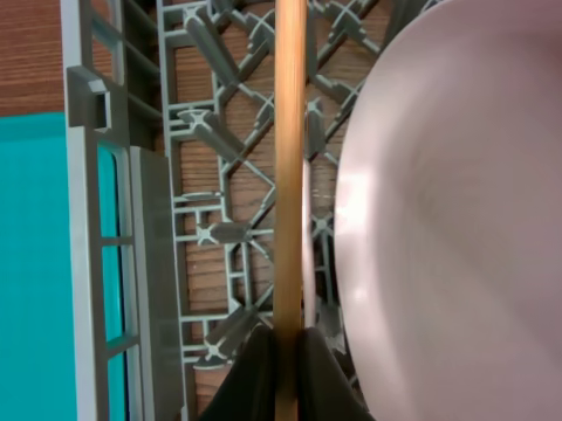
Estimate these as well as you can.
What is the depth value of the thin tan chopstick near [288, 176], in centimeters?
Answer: 8.4
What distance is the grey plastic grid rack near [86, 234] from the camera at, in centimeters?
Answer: 17.1
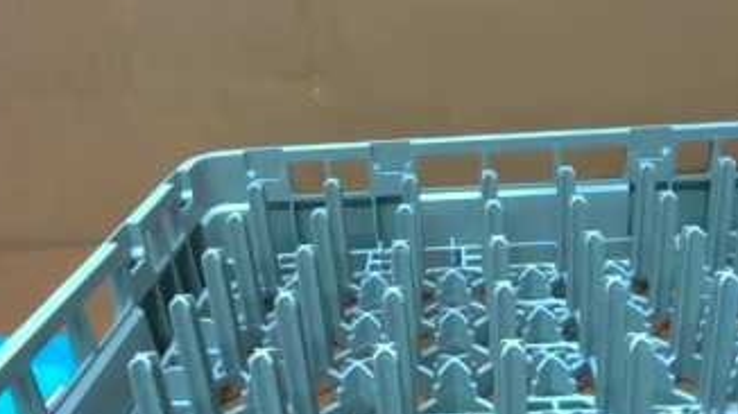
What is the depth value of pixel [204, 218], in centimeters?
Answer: 53.2
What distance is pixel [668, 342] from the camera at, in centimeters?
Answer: 44.3
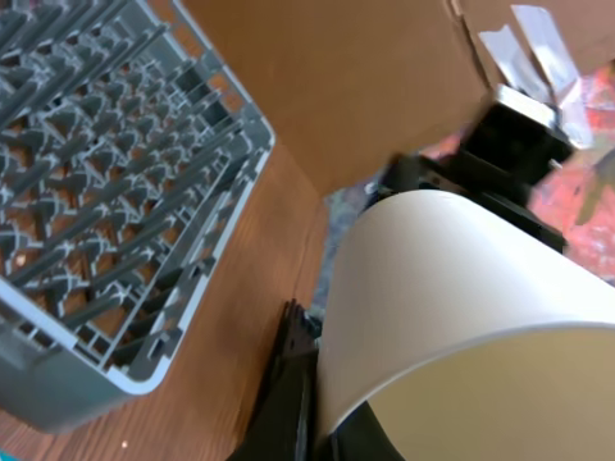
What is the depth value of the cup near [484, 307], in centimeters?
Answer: 6.1
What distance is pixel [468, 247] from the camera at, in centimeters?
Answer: 8.2
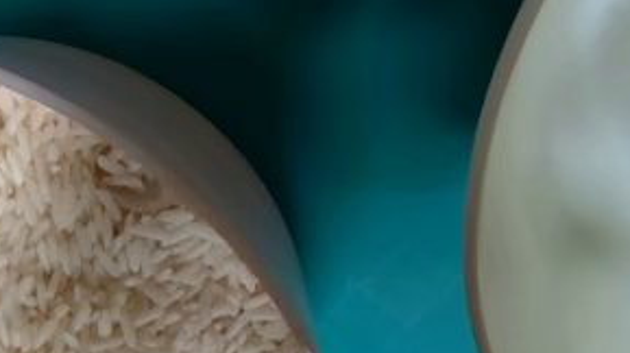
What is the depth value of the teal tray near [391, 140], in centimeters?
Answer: 12.3
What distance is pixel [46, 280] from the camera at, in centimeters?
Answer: 11.8
